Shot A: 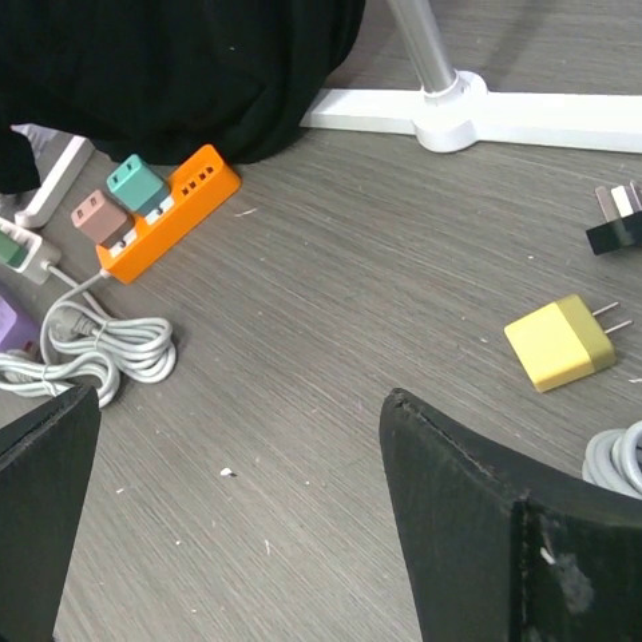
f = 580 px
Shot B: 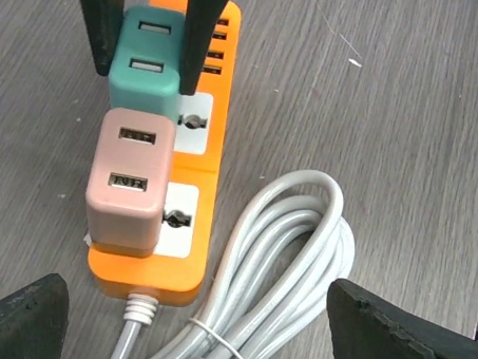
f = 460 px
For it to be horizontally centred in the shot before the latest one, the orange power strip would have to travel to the right.
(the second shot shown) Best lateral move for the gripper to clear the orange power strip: right.
